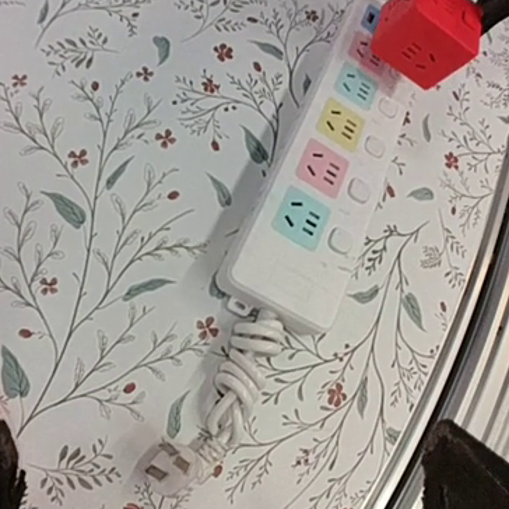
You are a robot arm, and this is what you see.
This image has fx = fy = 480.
(1) In the camera's view, would moving the gripper a little to the left bring it sideways nearer to the white power strip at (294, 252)?
Solution: no
(2) Which of the gripper's sides, right or left, faces the white power strip from the wrist camera's view?
Solution: right
